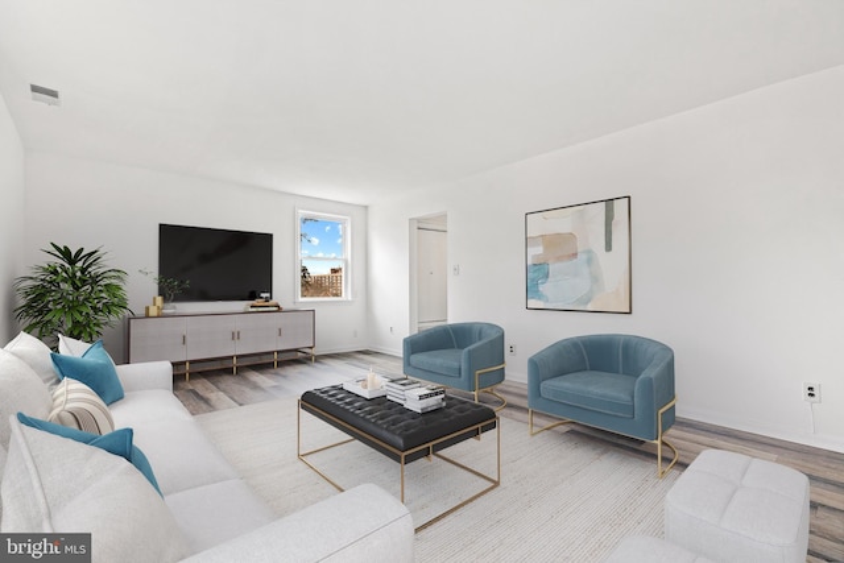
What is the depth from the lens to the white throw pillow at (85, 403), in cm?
166.0
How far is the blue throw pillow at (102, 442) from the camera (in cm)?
103.8
